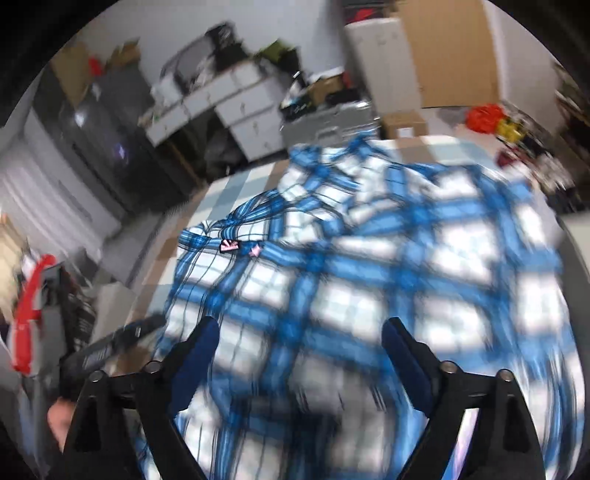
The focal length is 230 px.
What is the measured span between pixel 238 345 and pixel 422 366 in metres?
0.176

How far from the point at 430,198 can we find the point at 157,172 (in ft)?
5.890

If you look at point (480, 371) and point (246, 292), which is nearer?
point (480, 371)

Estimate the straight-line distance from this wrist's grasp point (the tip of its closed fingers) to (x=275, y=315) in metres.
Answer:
0.091

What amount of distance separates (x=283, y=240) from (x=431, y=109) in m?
1.713

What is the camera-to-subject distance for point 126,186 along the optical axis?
4.876 ft

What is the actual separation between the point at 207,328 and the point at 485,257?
21.9cm

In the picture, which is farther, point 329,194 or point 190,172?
point 190,172

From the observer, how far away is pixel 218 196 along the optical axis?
0.446m

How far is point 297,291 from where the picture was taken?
0.219 m

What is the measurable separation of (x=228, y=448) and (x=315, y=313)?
15.5 centimetres

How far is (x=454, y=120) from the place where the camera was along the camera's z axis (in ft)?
3.394

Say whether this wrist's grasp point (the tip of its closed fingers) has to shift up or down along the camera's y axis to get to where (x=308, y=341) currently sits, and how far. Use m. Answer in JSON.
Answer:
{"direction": "down", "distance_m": 0.036}

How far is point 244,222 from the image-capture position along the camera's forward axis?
32.8cm

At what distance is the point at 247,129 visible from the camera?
3.896 ft

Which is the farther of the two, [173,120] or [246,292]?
[173,120]

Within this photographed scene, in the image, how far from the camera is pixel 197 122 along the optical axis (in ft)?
4.748

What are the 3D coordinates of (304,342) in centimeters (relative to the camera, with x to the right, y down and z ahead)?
(0.1, 7.4, 18.9)

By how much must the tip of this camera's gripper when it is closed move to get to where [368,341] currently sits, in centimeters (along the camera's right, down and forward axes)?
(5.2, 3.2, 4.3)

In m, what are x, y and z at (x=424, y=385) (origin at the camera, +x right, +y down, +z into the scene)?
(0.044, 0.046, 0.064)

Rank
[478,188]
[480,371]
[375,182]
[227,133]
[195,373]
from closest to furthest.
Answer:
[195,373] → [480,371] → [478,188] → [375,182] → [227,133]

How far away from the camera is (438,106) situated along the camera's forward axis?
1.210m

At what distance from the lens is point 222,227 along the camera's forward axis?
0.338 meters

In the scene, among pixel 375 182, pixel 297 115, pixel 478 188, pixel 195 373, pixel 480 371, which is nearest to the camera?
pixel 195 373

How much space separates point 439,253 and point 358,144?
21.6 cm

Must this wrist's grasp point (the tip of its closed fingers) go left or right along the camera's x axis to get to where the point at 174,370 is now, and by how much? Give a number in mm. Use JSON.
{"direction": "left", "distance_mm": 47}

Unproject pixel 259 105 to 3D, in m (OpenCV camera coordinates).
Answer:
(-0.241, -0.841, 1.059)
